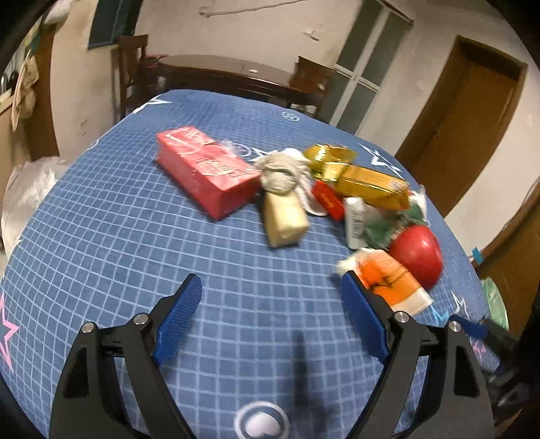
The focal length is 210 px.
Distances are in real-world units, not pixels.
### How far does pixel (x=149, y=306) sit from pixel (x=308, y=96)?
Close to 1100 mm.

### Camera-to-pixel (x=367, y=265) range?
That's 154 mm.

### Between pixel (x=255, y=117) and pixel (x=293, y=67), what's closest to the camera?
Going with pixel (x=255, y=117).

